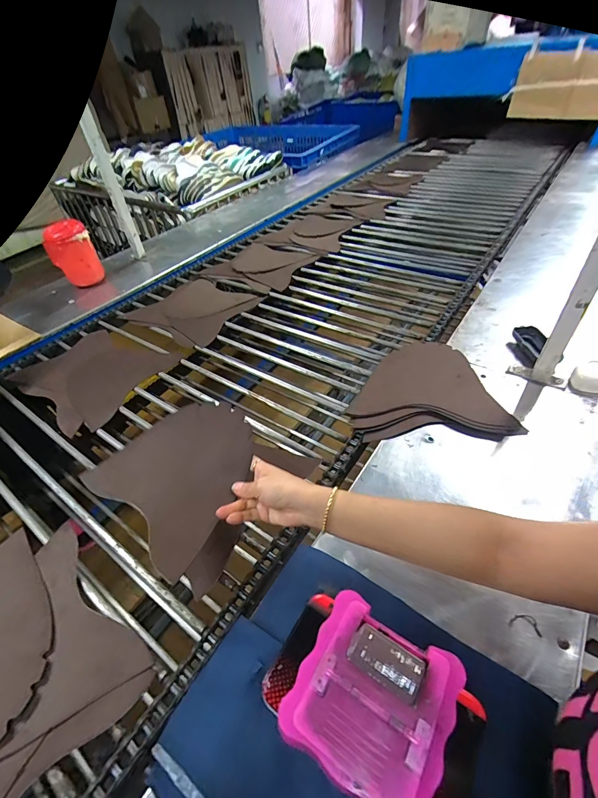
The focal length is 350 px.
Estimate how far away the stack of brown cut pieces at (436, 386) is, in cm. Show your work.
Opposite edges: (351, 424), (521, 424)
Real size ~ 31.3 cm
Size in the image = 521 - 351 = 170 px
Distance from the camera = focal length * real size / size in the image = 350 * 31.3 / 170 = 64.4 cm
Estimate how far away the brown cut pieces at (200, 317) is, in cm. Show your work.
Opposite edges: (124, 316), (259, 297)
Real size ~ 38.2 cm
Size in the image = sqrt((259 - 124)**2 + (316 - 297)**2) = 136 px
Distance from the camera = focal length * real size / size in the image = 350 * 38.2 / 136 = 98.3 cm
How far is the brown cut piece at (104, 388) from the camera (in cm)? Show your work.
Opposite edges: (69, 438), (173, 352)
Real size ~ 31.3 cm
Size in the image = sqrt((173 - 69)**2 + (438 - 352)**2) = 135 px
Distance from the camera = focal length * real size / size in the image = 350 * 31.3 / 135 = 81.1 cm
